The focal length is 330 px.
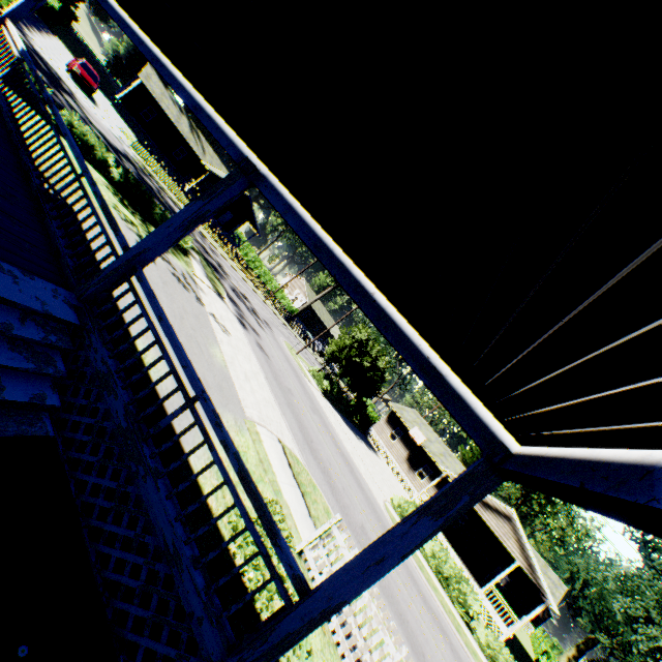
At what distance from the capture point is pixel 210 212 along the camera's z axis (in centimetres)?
502

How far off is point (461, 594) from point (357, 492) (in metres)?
8.68

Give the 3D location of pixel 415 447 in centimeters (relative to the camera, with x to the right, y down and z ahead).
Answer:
(921, 1271, 3616)

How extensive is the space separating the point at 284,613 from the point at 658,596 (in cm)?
2357

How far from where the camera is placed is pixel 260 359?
1738cm

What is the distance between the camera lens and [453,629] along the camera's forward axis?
14.9m

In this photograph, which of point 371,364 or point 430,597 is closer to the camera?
point 430,597

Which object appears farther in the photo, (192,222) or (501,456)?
(192,222)

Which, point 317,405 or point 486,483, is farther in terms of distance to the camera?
point 317,405

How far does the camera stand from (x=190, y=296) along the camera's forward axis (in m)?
14.1

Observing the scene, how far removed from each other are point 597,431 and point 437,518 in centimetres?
179

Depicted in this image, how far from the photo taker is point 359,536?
1231 cm

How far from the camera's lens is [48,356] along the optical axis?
4234 mm

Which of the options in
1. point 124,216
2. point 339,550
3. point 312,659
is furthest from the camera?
point 124,216

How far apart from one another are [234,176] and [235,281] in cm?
2521

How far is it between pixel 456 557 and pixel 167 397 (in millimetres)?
29483

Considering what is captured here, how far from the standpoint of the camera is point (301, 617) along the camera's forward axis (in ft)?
9.83

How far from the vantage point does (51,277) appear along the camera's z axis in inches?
190

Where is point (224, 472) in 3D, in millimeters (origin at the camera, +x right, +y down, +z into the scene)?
(-1170, 1558, 3652)

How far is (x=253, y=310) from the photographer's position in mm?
27125

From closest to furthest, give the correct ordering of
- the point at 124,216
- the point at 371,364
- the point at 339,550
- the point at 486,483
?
the point at 486,483
the point at 339,550
the point at 124,216
the point at 371,364

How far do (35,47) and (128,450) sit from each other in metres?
30.5

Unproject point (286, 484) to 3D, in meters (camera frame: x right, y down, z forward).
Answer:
(-1.28, 4.36, 9.39)
